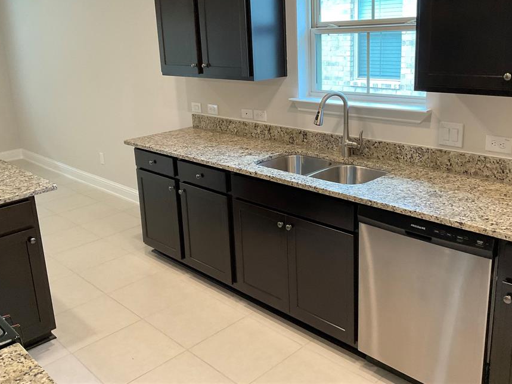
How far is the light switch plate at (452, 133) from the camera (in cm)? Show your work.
Edges: (450, 122), (450, 147)
True size ≈ 12.6 cm
Size in pixels = 147 − 122 = 25 px
Focal length ≈ 490 px
Distance from the camera = focal length × true size ÷ size in pixels = 490 × 12.6 ÷ 25 = 247.0 cm
